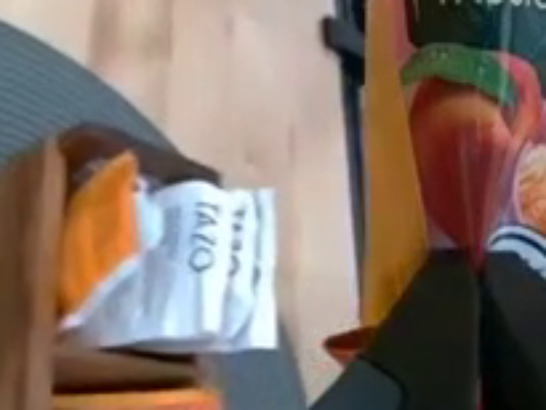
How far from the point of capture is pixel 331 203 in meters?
0.543

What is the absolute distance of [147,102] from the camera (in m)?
0.456

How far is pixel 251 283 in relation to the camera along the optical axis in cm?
33.9

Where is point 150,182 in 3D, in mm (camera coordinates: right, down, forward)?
(-47, -9, 353)

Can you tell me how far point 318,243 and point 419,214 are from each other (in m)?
0.413

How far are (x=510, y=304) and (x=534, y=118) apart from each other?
2.9 centimetres

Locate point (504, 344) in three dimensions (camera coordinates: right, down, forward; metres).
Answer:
(0.022, 0.013, 0.081)

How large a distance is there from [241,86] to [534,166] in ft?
1.389

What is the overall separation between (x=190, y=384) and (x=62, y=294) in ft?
0.208

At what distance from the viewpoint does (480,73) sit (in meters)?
0.103

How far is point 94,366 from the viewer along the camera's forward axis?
0.323m

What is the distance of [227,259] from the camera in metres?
0.336

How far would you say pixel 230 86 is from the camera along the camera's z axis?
0.511m

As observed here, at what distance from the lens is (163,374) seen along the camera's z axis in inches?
13.29

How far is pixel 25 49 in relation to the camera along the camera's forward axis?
0.407 metres

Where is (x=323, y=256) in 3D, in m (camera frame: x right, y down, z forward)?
(0.032, 0.030, 0.516)
